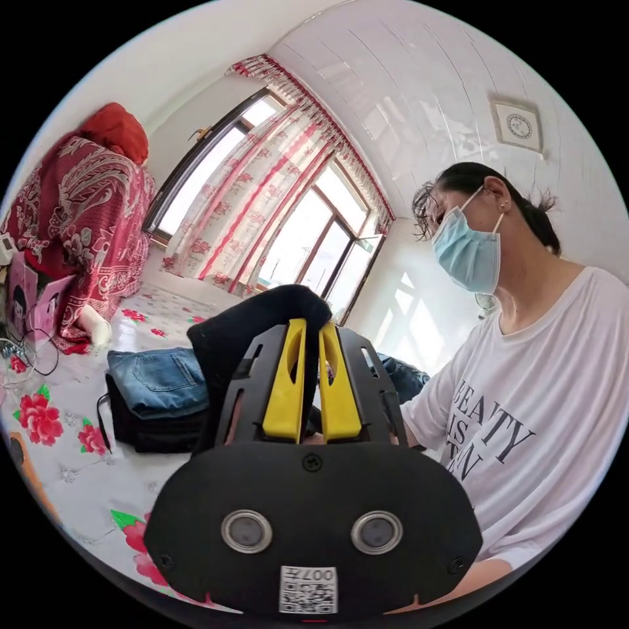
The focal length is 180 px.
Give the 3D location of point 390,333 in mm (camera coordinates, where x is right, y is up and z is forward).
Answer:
(1275, -225, 3057)

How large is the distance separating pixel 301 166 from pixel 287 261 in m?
1.433

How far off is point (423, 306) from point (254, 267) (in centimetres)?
272.5

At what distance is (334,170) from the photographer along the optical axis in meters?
2.544

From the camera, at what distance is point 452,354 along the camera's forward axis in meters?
2.402

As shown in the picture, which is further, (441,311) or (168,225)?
(441,311)

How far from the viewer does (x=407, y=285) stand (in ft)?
10.033

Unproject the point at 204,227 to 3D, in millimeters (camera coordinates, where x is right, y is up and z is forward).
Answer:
(-1218, 997, 1603)

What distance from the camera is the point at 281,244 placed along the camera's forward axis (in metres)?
2.571

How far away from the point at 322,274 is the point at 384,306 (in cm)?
128.5

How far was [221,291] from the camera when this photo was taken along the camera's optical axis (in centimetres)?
204.0

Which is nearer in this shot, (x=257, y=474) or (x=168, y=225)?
(x=257, y=474)

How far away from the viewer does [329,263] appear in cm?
337.0

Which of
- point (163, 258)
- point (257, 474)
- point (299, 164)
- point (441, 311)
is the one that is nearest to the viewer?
point (257, 474)

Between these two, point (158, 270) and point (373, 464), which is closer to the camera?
point (373, 464)

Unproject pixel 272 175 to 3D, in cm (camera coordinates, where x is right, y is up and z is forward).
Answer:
(-55.9, 180.5, 183.8)

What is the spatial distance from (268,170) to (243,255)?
112.9 cm

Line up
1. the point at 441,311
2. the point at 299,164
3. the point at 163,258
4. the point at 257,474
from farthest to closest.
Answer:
the point at 441,311
the point at 299,164
the point at 163,258
the point at 257,474

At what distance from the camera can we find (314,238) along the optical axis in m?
2.965

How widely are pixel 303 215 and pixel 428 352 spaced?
2.979 m

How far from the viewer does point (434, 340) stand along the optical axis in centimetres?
264.8

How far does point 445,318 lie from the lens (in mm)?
2615

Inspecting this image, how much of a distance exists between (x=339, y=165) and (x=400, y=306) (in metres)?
2.693
